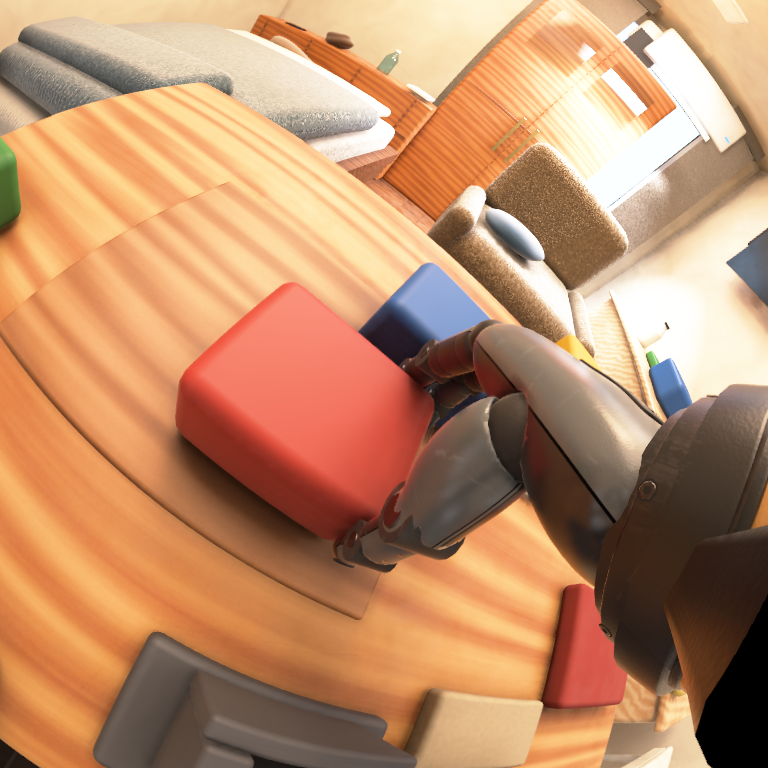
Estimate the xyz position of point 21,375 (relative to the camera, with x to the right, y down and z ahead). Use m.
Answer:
(-0.196, -0.005, 0.111)

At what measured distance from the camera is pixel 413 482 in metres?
0.099

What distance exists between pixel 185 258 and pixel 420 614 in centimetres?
28.7

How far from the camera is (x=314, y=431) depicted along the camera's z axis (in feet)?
0.451

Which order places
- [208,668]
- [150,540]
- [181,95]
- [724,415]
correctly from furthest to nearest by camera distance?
[181,95] > [150,540] > [208,668] > [724,415]

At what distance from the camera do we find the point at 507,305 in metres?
1.457

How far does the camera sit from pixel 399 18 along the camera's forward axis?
191.5 cm

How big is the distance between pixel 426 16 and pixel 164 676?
3.961 meters

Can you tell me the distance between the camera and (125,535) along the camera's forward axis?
120 mm

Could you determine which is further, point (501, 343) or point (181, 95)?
point (181, 95)

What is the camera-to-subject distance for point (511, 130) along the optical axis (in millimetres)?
1774

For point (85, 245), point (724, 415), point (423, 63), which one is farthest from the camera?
point (423, 63)

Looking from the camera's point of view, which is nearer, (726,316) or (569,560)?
(569,560)

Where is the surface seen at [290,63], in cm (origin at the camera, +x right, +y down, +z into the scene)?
(-48.1, -164.9, 117.5)

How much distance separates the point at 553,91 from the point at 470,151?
2.537ft

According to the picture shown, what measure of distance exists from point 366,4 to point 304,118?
290.4 cm

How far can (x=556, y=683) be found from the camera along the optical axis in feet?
0.637

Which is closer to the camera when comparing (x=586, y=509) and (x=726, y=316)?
(x=586, y=509)

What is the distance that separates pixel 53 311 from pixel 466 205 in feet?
4.952

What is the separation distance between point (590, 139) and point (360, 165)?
1.598 metres

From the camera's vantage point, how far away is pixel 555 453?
0.209ft

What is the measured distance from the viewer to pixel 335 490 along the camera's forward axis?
0.132m

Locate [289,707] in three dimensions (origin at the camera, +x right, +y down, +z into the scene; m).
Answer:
(-0.044, 0.150, 0.105)
